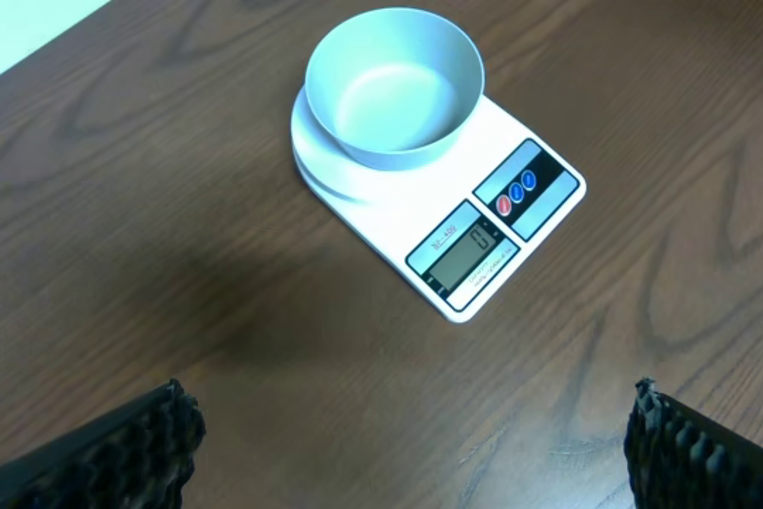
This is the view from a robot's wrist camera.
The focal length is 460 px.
Question: Tool tip moves 0.2 meters along its heading. Still short of the scale at (416, 212) afterwards? Return a boolean.
Answer: true

Question: Is the arm lined up on the scale at (416, 212), give or take 0.024 meters? Return a boolean.
Answer: false

